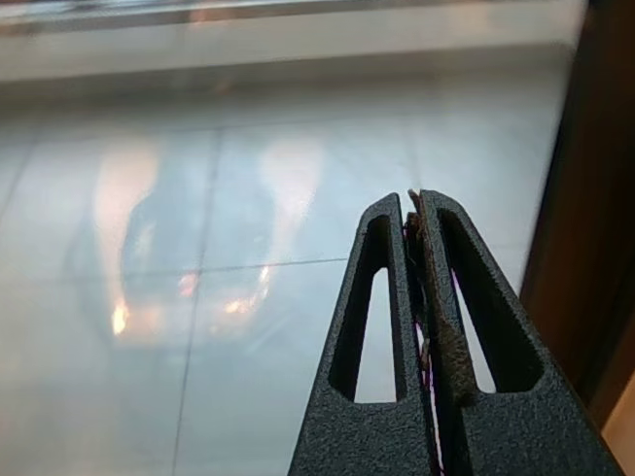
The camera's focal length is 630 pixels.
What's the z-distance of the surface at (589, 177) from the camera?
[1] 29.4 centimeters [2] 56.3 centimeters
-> 2
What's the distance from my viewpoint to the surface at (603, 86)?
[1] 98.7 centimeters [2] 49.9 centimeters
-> 2
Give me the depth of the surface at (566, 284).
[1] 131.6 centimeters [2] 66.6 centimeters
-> 2
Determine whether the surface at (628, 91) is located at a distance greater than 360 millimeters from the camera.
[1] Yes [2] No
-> 1
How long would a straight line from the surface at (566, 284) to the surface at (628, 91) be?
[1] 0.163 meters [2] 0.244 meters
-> 2
